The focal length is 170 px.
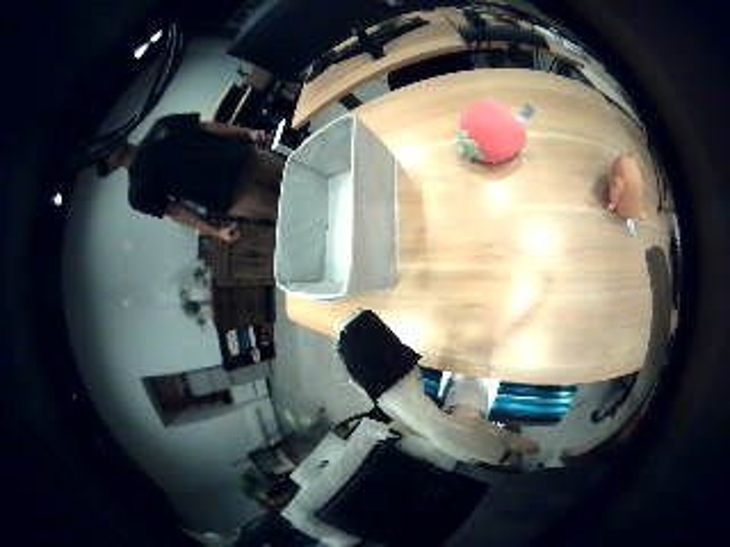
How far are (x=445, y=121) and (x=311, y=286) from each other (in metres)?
0.500

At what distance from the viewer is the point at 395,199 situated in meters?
0.368

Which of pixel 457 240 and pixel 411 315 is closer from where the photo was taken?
pixel 457 240

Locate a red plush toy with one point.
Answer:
(491, 131)

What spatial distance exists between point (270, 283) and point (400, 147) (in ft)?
7.682

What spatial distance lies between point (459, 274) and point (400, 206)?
0.635 ft

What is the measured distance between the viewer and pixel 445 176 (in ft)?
1.003

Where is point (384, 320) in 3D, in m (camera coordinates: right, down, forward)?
(0.048, 0.118, 0.387)

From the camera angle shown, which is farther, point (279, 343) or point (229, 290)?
point (279, 343)

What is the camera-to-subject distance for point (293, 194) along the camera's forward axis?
397 mm

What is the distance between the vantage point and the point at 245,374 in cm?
200.5

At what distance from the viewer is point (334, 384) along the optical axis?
5.116 feet

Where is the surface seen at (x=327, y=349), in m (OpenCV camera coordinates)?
(-0.365, 0.812, 1.610)

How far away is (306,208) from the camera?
1.417 ft

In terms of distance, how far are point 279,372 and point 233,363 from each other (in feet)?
2.394

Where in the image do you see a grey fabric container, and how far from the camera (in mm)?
[336, 210], 469 mm

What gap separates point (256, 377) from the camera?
215.2cm

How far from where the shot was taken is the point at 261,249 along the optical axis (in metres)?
2.084

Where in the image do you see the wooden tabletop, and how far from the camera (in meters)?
(514, 286), 0.233 meters

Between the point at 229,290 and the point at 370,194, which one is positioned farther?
the point at 229,290
